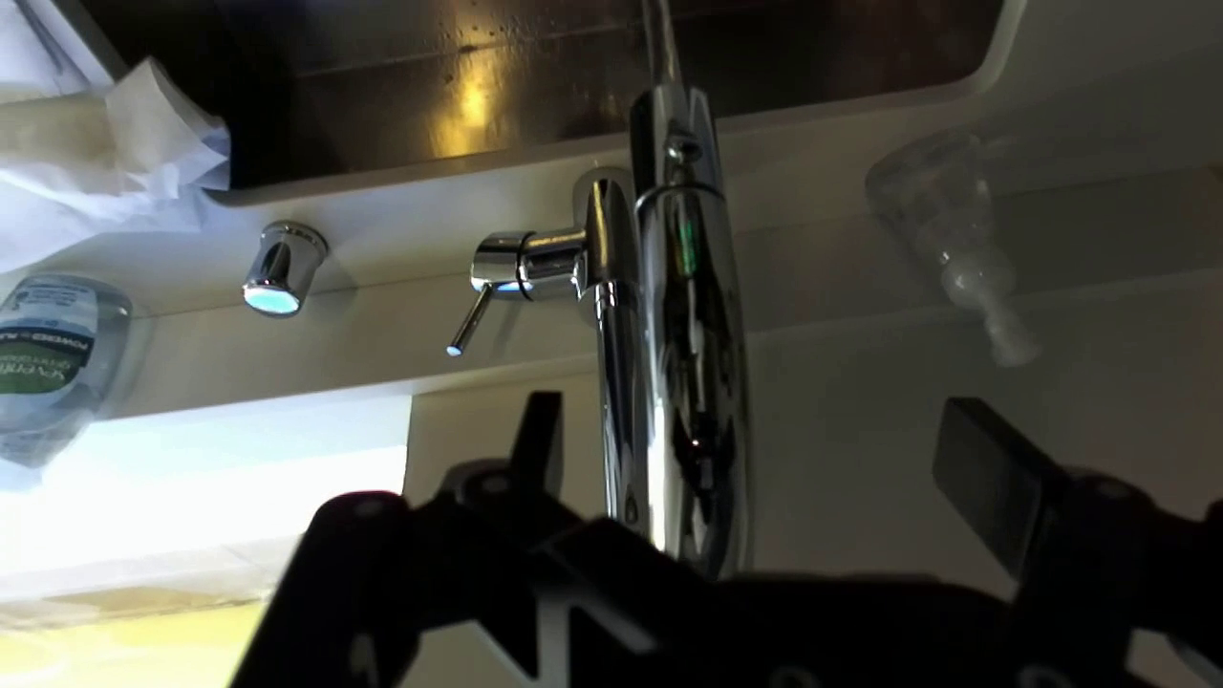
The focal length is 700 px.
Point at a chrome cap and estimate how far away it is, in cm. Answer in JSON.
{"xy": [286, 268], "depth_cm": 51.1}
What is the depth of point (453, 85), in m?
0.581
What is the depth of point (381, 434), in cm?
58.5
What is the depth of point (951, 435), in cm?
15.5
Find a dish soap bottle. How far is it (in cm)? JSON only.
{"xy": [53, 344], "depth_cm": 51.0}
